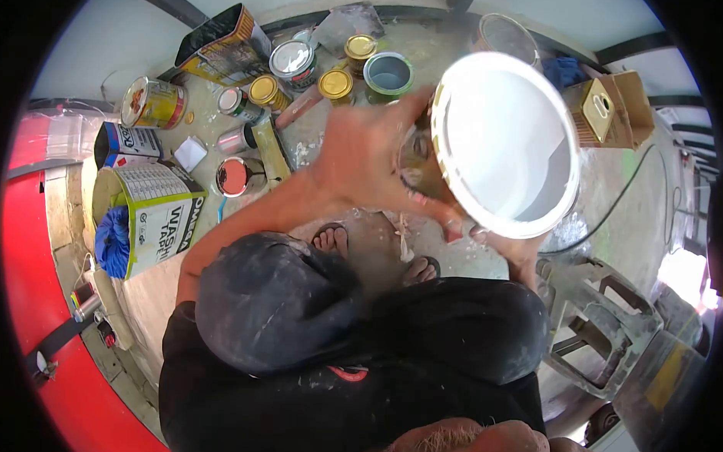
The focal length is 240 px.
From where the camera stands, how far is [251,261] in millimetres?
175

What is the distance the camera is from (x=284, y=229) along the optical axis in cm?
24.1

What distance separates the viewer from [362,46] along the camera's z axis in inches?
15.87

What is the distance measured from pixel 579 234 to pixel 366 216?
81.2 centimetres

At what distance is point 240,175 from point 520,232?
0.547m

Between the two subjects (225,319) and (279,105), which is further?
(279,105)

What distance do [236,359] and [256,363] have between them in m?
0.017

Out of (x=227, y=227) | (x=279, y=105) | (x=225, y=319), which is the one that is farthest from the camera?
(x=279, y=105)

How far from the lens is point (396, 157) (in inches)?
7.30

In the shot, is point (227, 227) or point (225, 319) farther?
point (227, 227)

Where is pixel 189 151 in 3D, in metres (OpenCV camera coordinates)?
(-0.518, -0.230, 0.546)

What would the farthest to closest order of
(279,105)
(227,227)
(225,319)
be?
(279,105) → (227,227) → (225,319)

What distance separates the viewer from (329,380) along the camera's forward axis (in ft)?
0.639

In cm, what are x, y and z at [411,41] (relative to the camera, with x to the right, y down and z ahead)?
(13.1, -50.2, 48.9)

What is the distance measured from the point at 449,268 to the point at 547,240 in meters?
0.382

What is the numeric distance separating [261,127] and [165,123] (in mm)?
368

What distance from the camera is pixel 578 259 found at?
63.5cm

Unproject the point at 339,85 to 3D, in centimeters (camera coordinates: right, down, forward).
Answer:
(-4.7, -29.2, 42.9)

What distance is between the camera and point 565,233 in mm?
611

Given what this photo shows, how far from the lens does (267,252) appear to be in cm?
19.1

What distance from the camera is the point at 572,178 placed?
15.6 centimetres

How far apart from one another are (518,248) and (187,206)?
724 mm
